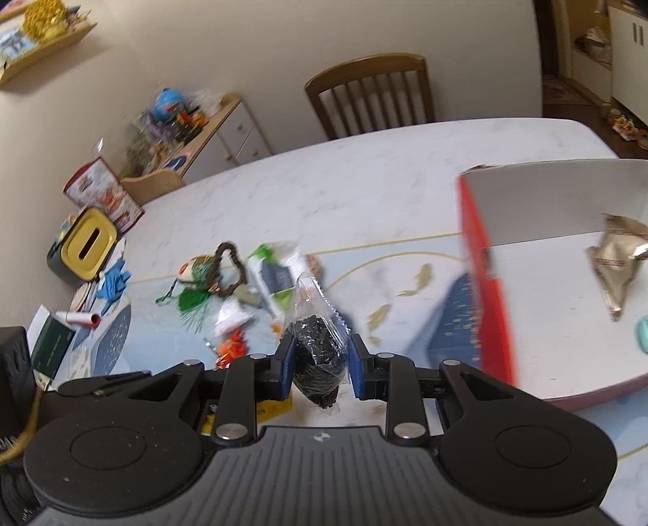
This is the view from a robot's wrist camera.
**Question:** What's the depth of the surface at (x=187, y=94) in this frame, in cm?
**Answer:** 105.0 cm or so.

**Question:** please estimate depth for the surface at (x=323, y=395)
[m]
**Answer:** Looks like 0.136 m.

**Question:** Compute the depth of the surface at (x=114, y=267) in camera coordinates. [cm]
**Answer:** The surface at (x=114, y=267) sits about 59.0 cm away.

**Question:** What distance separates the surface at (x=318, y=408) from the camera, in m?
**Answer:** Estimated at 0.276 m.

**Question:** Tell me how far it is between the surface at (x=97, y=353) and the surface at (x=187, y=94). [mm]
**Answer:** About 1095 mm.

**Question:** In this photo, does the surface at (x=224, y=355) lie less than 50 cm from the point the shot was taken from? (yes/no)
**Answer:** yes

